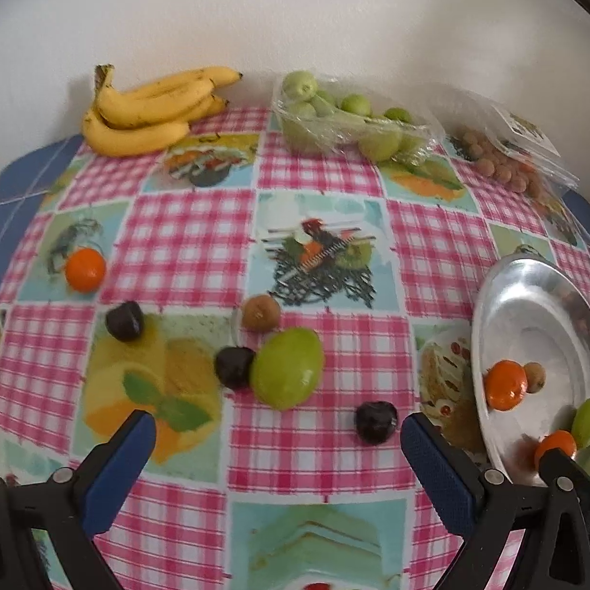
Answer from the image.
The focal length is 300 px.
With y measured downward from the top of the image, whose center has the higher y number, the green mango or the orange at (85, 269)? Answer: the green mango
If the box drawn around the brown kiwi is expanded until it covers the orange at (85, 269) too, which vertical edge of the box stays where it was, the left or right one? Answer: right
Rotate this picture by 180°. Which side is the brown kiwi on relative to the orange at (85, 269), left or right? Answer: left
